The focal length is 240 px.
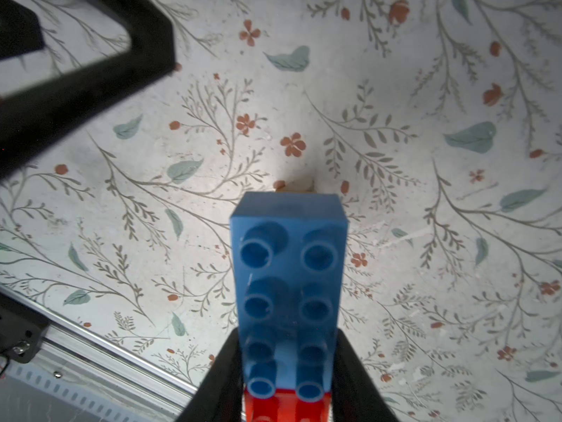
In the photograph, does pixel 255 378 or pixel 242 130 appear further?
pixel 242 130

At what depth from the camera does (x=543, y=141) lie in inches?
6.00

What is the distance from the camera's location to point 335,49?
0.143 meters

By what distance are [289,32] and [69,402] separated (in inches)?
17.52

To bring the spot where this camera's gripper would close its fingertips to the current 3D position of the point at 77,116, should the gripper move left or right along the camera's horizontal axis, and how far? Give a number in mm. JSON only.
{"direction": "left", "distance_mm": 56}

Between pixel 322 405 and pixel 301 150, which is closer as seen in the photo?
pixel 322 405

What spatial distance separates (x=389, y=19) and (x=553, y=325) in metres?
0.284

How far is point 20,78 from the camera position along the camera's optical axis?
0.165 meters

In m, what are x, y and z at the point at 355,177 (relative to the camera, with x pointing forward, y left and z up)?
(0.172, -0.056, 0.023)

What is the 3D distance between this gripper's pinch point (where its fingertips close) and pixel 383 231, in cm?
12.4

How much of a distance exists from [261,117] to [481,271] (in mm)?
214

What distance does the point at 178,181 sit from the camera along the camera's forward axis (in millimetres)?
184

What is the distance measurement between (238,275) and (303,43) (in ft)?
0.454

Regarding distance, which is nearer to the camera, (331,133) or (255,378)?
(255,378)

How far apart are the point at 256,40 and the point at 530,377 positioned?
38.4 cm

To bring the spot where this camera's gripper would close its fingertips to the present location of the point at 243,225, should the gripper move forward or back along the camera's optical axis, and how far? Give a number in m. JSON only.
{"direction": "back", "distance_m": 0.032}

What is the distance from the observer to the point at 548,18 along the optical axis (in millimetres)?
128

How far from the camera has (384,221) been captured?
18.3cm

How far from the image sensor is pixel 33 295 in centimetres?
24.1

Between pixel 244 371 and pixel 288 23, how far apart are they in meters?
0.167

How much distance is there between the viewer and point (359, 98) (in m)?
0.152

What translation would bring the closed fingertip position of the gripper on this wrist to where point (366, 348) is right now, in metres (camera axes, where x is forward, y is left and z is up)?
(0.140, -0.082, -0.079)

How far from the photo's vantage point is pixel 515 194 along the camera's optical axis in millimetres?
167

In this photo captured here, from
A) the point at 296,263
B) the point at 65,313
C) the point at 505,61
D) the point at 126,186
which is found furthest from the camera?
the point at 65,313

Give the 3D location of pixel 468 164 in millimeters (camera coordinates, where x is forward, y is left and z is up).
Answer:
(162, -133, 31)

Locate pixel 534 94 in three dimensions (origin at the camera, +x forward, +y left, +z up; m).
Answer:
(0.143, -0.162, 0.069)

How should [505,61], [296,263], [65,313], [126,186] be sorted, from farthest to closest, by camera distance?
1. [65,313]
2. [126,186]
3. [505,61]
4. [296,263]
